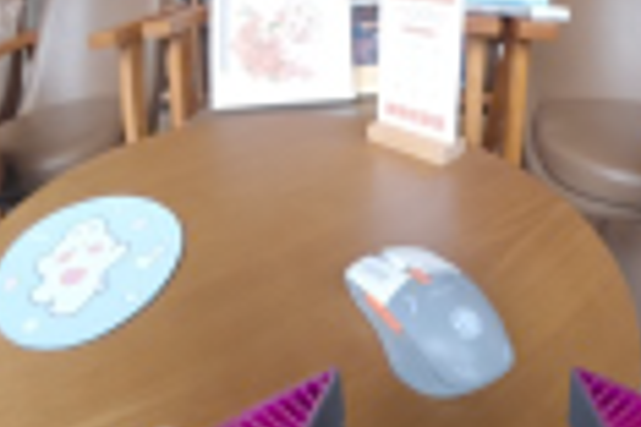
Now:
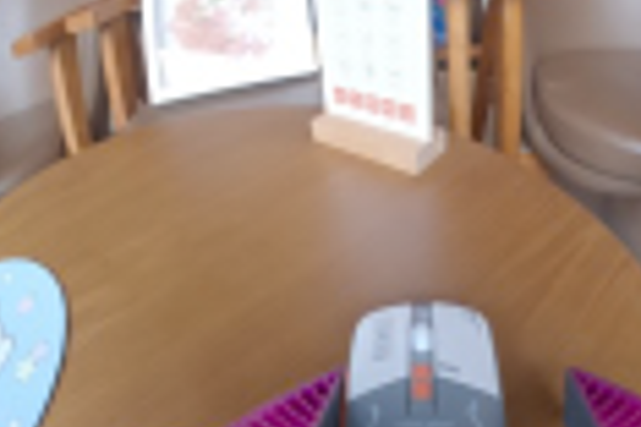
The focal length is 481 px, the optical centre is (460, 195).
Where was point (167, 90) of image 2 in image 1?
[225, 99]
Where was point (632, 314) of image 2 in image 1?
[581, 252]
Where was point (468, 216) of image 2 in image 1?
[477, 191]
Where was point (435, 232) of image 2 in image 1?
[454, 198]
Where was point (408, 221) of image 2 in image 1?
[436, 191]
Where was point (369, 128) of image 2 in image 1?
[410, 133]
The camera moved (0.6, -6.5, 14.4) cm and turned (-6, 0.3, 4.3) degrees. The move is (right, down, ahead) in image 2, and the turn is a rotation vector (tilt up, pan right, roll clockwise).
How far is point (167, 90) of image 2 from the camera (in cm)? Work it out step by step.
Same point in image 1: (225, 99)
Lens distortion: too large to triangulate
Depth by eye ≈ 64.9 cm
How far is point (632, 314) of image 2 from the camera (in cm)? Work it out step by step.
Same point in image 1: (581, 252)
Lens distortion: too large to triangulate
Depth by eye ≈ 24.0 cm
